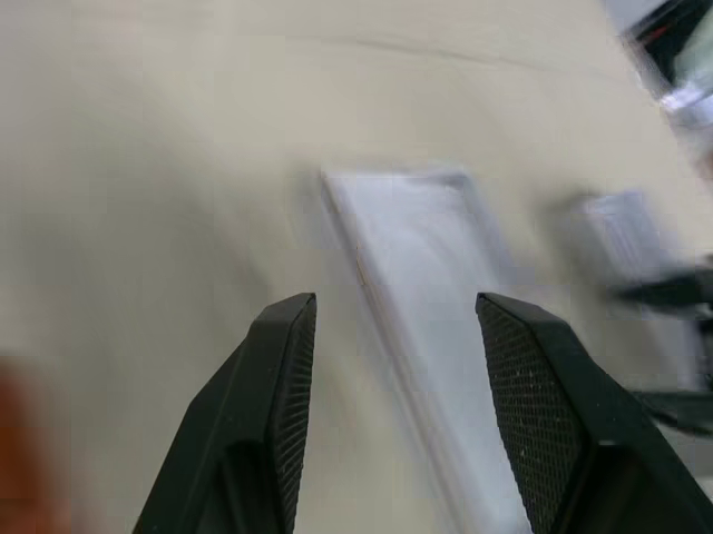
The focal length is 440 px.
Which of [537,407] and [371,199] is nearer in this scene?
[537,407]

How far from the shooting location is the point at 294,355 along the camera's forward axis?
0.236 feet

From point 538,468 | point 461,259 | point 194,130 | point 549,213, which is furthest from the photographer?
point 549,213

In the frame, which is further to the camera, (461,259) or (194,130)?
(461,259)

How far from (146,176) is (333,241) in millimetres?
73

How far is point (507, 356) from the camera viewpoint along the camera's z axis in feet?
0.275

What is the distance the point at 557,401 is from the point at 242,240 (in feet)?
0.393

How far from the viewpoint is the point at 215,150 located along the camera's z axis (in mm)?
164

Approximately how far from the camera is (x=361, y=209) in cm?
19.7

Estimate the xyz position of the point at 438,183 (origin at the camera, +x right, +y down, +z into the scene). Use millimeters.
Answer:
(43, -46, 235)

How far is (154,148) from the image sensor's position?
150 mm

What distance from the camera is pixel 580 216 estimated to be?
12.67 inches

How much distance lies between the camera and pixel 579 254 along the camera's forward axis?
11.70 inches

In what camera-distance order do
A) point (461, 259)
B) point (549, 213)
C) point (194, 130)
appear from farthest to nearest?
point (549, 213)
point (461, 259)
point (194, 130)

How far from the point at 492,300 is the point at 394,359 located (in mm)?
88

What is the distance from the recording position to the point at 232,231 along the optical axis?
0.155m

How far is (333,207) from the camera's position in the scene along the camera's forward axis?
0.617 ft

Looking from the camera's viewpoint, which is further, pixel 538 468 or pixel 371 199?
pixel 371 199

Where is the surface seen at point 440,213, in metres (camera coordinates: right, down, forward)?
(0.042, -0.029, 0.226)

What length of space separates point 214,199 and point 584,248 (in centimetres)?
25.7

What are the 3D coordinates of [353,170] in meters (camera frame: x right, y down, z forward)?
(-0.002, -0.045, 0.203)

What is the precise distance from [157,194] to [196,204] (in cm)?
1.3

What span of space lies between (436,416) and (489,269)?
88mm
